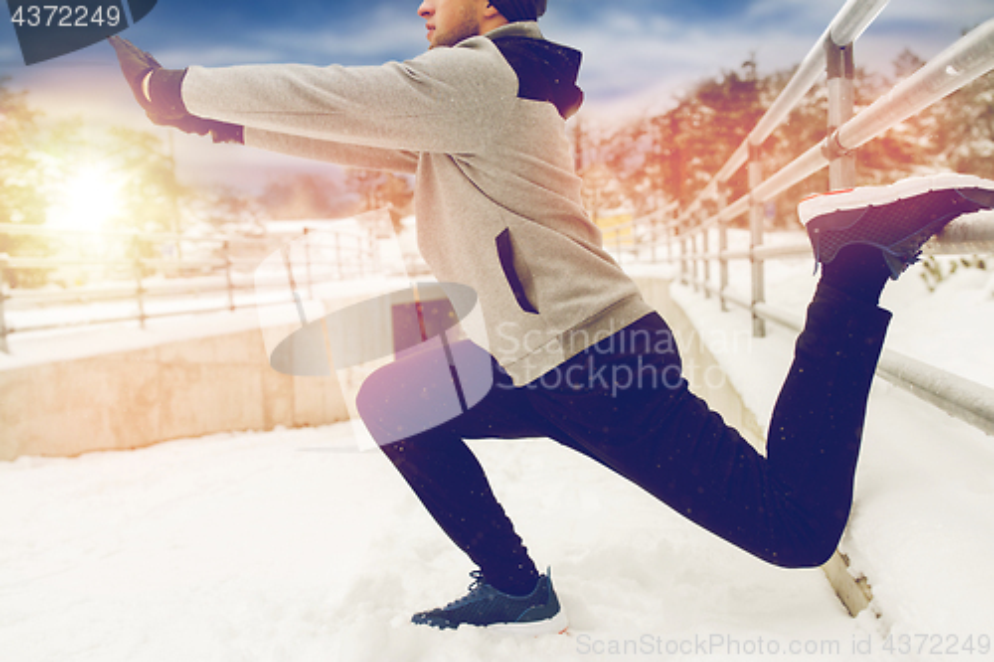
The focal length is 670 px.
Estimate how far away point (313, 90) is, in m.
1.132
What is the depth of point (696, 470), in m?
1.221
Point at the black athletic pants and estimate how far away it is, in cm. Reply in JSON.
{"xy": [653, 436], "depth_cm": 123.9}
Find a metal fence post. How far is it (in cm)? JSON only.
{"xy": [756, 241], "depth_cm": 294.5}
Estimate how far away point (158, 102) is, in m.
1.189
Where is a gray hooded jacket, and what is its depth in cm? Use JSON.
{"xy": [460, 173], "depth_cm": 127.3}
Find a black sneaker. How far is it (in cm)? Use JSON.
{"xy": [501, 609], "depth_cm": 149.2}
